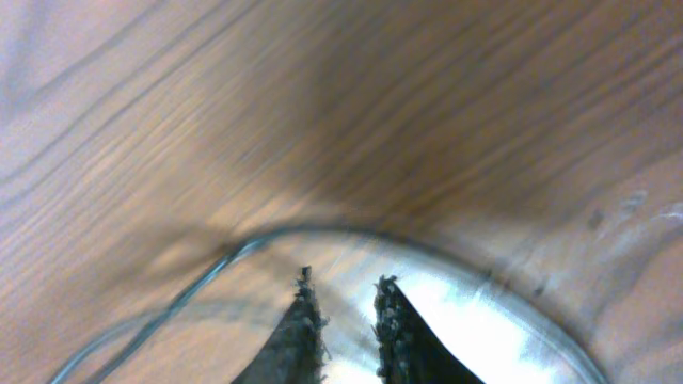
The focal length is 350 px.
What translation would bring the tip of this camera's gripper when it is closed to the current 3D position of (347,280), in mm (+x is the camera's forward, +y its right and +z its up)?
(45, 4, -1)

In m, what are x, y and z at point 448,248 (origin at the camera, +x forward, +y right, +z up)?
(0.128, 0.041, -0.021)

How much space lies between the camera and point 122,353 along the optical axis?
0.579 feet

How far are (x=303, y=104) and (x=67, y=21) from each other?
13.1 cm

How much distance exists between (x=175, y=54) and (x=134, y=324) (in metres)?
0.13

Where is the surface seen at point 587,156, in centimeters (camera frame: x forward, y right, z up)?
(11.4, 8.3, 1.1)

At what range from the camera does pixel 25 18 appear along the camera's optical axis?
17.5cm

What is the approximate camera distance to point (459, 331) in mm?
129

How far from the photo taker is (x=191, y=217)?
0.16 m

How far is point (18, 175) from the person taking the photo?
186mm

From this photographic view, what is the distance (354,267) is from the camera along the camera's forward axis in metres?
0.14

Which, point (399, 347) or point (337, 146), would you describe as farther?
point (337, 146)

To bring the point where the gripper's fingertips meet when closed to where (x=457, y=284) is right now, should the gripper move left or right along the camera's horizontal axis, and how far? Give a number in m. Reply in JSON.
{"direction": "right", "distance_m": 0.044}

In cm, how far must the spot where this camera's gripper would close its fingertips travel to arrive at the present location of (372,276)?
4.4

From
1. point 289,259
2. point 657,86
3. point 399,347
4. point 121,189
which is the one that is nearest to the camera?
point 399,347

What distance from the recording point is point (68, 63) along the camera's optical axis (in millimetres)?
170

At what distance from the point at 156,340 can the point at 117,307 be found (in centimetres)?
2.7

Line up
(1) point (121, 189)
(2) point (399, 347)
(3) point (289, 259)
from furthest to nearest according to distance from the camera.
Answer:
(1) point (121, 189), (3) point (289, 259), (2) point (399, 347)

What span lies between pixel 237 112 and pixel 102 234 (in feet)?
0.32

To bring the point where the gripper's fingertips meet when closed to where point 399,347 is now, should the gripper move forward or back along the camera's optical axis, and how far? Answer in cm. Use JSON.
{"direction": "back", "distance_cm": 3.0}

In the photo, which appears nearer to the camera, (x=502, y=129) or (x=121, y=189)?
(x=502, y=129)

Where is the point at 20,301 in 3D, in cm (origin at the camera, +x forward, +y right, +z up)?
(19.3, -17.9, -6.3)

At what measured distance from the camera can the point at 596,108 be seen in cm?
11.2

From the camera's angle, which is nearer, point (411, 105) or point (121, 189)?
point (411, 105)

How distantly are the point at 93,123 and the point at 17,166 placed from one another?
0.193ft

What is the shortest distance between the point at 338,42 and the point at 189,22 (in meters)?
0.07

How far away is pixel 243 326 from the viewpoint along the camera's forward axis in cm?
15.5
